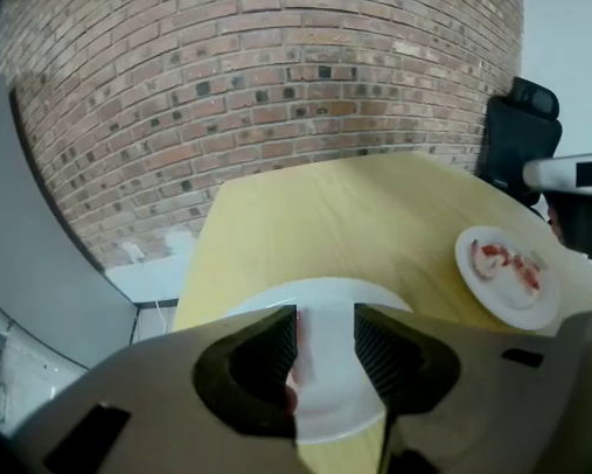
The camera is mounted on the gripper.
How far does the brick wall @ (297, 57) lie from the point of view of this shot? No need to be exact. The depth of the brick wall @ (297, 57) is 37 centimetres.
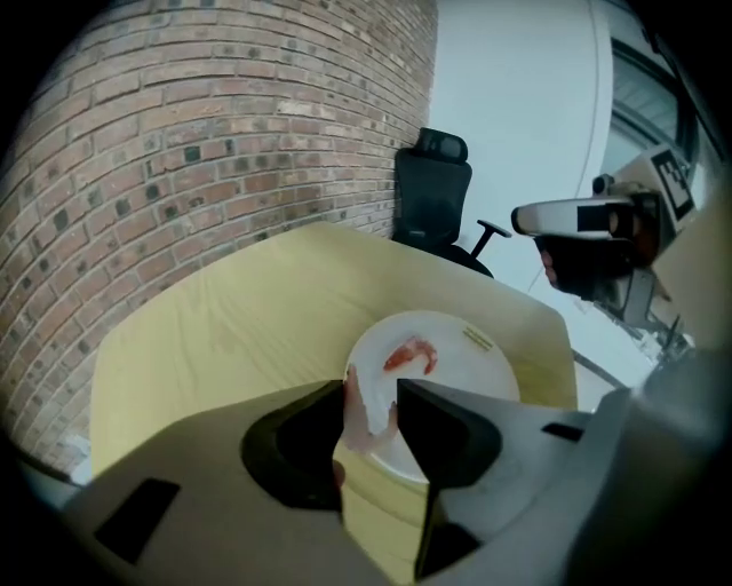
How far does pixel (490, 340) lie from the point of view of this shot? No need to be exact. The depth of pixel (490, 340) is 15 centimetres.
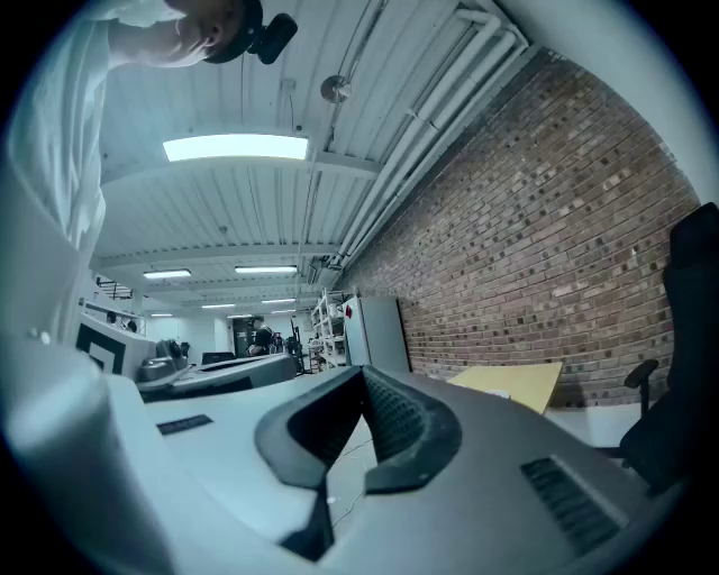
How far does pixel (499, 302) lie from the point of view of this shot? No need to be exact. The depth of pixel (499, 302) is 101 centimetres.
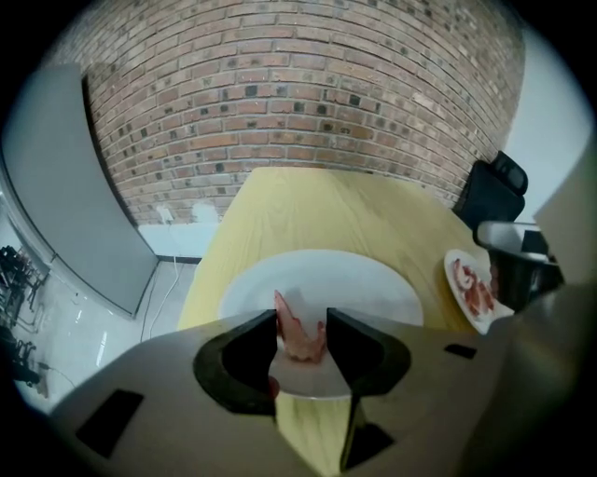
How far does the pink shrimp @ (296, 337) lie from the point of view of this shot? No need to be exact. The depth of the pink shrimp @ (296, 337) is 10 centimetres.
